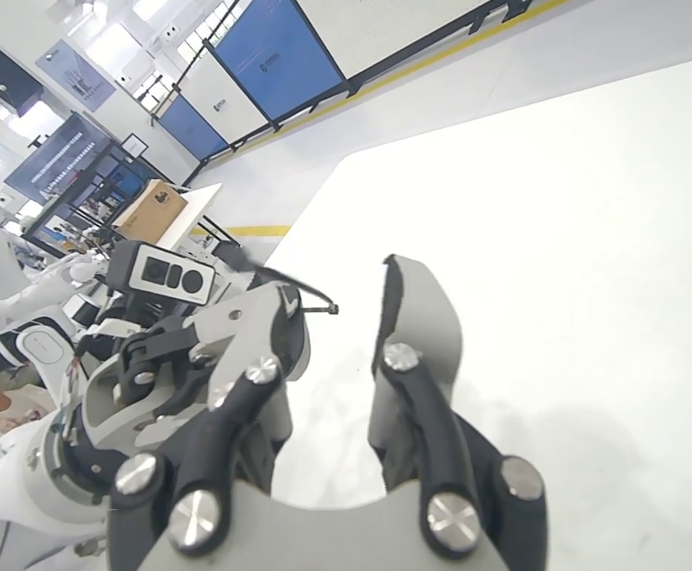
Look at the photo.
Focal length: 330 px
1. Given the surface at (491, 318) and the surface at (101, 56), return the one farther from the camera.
The surface at (101, 56)
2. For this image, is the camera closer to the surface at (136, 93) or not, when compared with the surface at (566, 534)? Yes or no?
No
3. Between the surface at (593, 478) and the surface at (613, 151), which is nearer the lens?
The surface at (593, 478)
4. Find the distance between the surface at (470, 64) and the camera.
77.9 in
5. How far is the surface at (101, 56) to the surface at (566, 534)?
238.7 in
